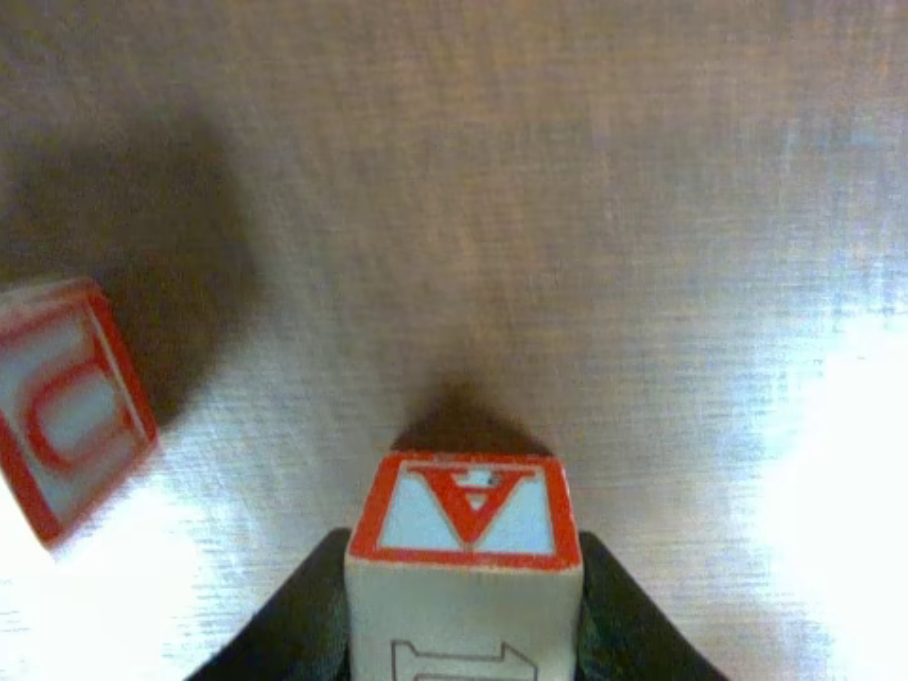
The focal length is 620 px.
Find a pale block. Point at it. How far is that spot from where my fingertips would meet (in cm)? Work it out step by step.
Where the fingertips would meet: pixel (456, 563), depth ≈ 9.5 cm
Pale block: pixel (466, 551), depth ≈ 7.3 cm
Forward = object depth − fingertip depth = 7.3 − 9.5 = -2.2 cm
Right of the fingertips ≈ 0.1 cm
Down from the fingertips ≈ -0.9 cm
Distance = √(forward² + right² + down²) = √((-2.2)² + 0.1² + (-0.9)²) = 2.4 cm
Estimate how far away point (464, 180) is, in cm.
8.8
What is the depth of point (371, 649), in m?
0.075
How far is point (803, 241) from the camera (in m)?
0.088
